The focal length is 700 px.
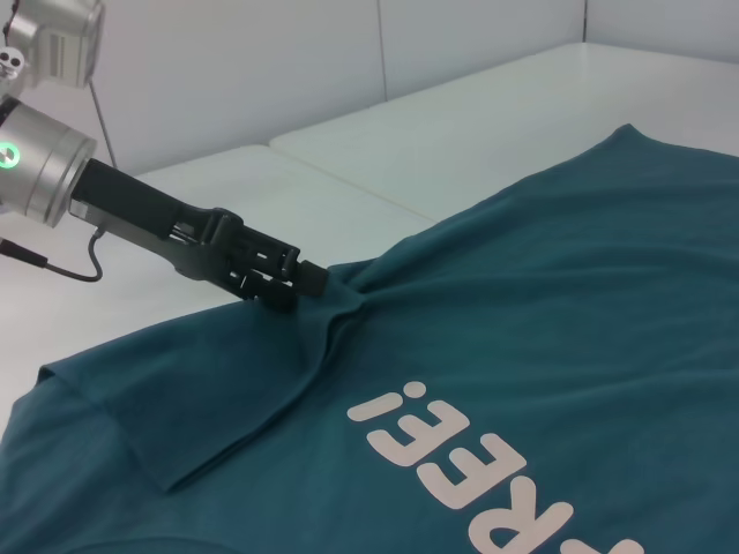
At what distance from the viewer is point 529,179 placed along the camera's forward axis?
73.8cm

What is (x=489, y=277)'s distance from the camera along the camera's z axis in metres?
0.553

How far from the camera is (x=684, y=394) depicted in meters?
0.414

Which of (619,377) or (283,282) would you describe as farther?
(283,282)

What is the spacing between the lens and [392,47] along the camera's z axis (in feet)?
3.553

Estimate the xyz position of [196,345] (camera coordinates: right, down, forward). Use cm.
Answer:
(-12.9, 4.8, 50.4)

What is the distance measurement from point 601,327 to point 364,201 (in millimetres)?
341

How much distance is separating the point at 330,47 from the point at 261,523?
0.810 meters

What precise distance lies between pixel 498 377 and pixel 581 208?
10.69 inches

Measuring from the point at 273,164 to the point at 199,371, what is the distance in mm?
462

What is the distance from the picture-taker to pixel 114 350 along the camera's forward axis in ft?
1.647

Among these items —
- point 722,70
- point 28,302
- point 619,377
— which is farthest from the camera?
point 722,70

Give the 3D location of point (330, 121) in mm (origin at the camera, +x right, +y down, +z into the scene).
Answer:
(-67, -231, 1028)

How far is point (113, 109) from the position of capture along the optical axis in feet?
2.912

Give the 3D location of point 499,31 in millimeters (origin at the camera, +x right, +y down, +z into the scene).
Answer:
(206, -415, 1183)

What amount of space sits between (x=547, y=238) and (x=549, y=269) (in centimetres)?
5.7

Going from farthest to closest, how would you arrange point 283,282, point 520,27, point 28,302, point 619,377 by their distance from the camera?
point 520,27, point 28,302, point 283,282, point 619,377

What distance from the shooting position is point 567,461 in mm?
375

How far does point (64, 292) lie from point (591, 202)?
1.622 ft

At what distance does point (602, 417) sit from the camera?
0.402m

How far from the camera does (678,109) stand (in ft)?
2.941

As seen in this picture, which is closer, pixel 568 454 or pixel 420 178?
pixel 568 454

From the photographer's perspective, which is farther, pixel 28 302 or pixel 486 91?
pixel 486 91
